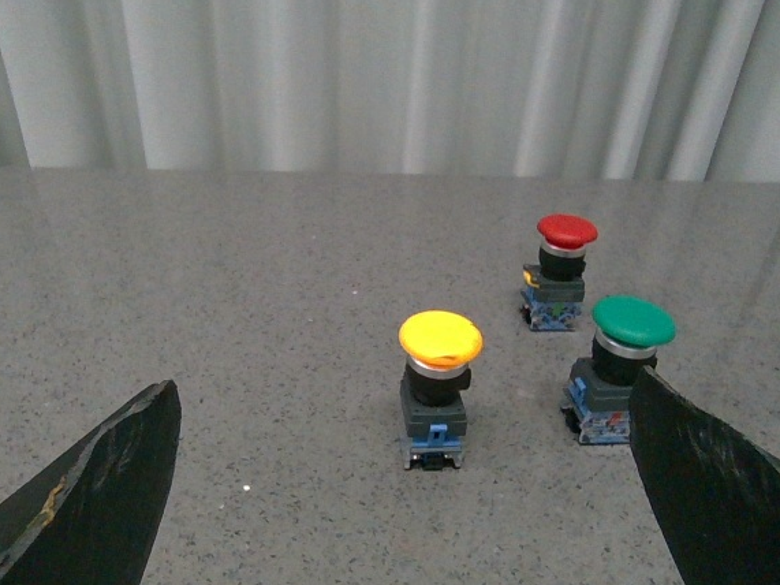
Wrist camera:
<question>Looking at this photo, which side of the red-capped button at column 566, row 230 holds the yellow button at column 441, row 339, right or left? Return JSON.</question>
<answer>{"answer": "left"}</answer>
<question>If a finger tracing straight across the picture must touch the yellow button at column 441, row 339 before the red-capped button at column 566, row 230, does it start from the right or left? Return JSON.</question>
<answer>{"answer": "left"}</answer>
<question>Would a gripper starting at the right edge of the image have more or less risk of hitting the green button at column 638, row 324 than one at the left edge? Return JSON.</question>
<answer>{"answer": "more"}</answer>
